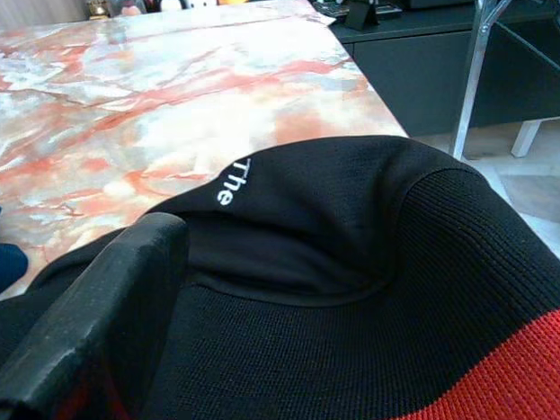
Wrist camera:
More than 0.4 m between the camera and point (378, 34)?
yes

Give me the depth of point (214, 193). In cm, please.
16

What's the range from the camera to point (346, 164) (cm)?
14

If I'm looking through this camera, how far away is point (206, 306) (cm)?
13

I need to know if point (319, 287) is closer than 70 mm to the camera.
no

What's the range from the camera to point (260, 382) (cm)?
11

